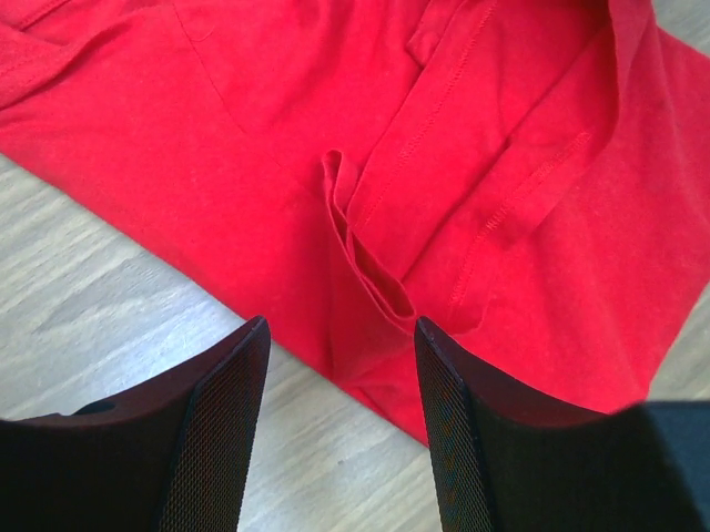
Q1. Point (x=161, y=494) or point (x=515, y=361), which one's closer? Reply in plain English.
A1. Comparing point (x=515, y=361) with point (x=161, y=494), the nearer to the camera is point (x=161, y=494).

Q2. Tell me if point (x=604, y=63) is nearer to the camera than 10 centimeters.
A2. No

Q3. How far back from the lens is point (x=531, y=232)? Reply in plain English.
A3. As far as I can tell, point (x=531, y=232) is 23.3 centimeters from the camera.

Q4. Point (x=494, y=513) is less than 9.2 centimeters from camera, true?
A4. Yes

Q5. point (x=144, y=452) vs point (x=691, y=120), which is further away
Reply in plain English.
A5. Between point (x=144, y=452) and point (x=691, y=120), the greater distance from the camera belongs to point (x=691, y=120).

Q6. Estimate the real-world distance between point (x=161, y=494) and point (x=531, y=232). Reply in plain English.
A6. The real-world distance between point (x=161, y=494) and point (x=531, y=232) is approximately 21.4 centimeters.

